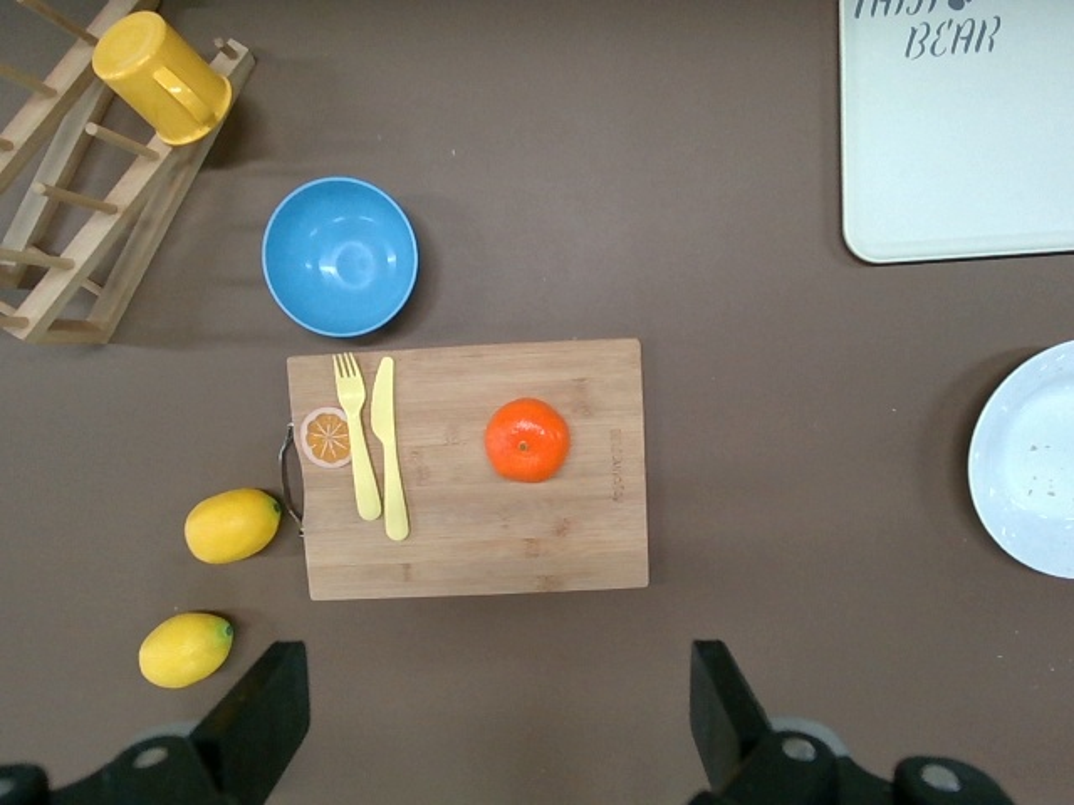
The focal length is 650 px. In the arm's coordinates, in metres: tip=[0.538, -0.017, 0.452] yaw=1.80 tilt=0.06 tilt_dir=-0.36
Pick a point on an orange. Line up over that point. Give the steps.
Orange: pixel (527, 435)
Going straight down, the gripper lands at: (546, 417)
Error right in the picture ≈ -0.016 m
Error up in the picture ≈ -0.014 m
Picture right, in the arm's axes = (cos(yaw), sin(yaw)) = (cos(1.80), sin(1.80)) = (-0.227, 0.974)
Picture up, in the arm's axes = (-sin(yaw), cos(yaw)) = (-0.974, -0.227)
Move = error right * picture right + error up * picture up = -0.016 * (-0.227, 0.974) + (-0.014) * (-0.974, -0.227) = (0.017, -0.012) m
Target = tip + move = (0.538, -0.017) + (0.017, -0.012) = (0.555, -0.029) m
Distance to move = sqrt(0.017^2 + (-0.012)^2) = 0.021 m
Lined up already (within 0.02 m)? 0.021 >= 0.02, so no
